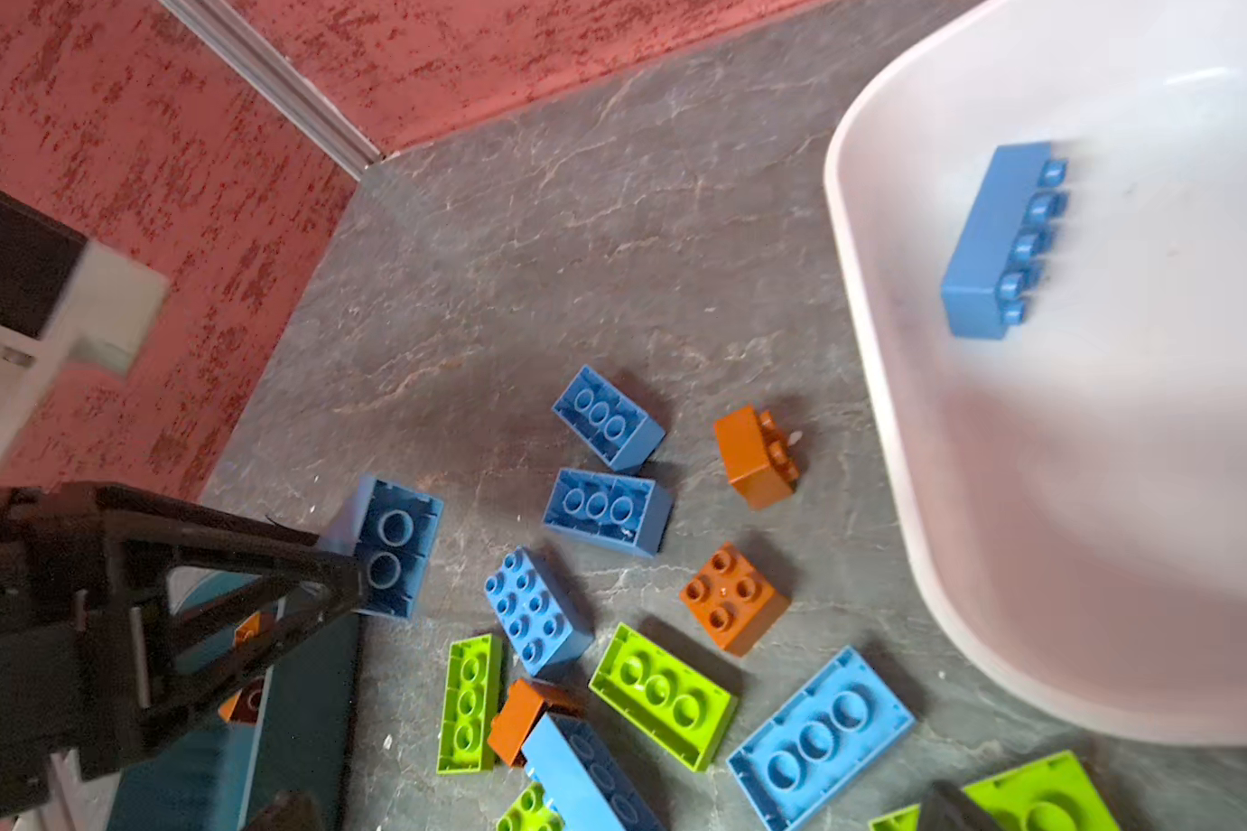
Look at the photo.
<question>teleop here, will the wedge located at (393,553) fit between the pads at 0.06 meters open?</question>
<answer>Yes.</answer>
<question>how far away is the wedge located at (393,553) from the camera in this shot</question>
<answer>24.1 centimeters.</answer>
